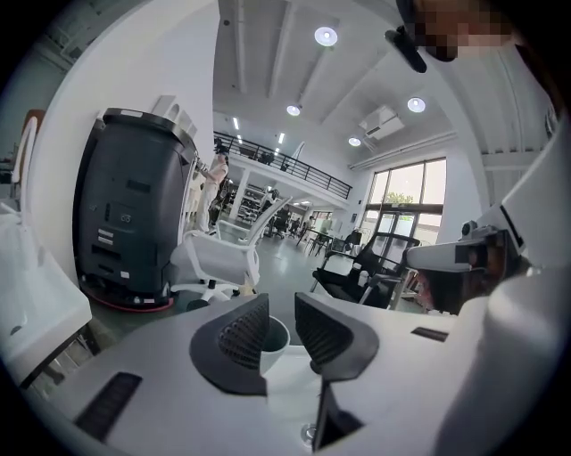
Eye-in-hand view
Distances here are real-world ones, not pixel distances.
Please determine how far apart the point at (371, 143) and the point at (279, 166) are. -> approximately 4.22 m
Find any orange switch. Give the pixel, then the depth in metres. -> orange switch not found
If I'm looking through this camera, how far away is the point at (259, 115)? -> approximately 5.07 m
